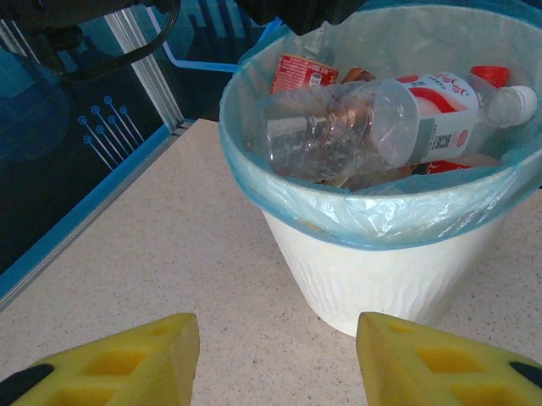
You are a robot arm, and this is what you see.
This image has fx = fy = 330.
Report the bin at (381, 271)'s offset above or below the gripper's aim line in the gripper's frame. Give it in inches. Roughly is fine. 3 in down.
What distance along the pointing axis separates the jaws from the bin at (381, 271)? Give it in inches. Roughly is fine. 5 in.
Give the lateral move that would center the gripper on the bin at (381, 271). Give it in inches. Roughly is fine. 3 in to the right.
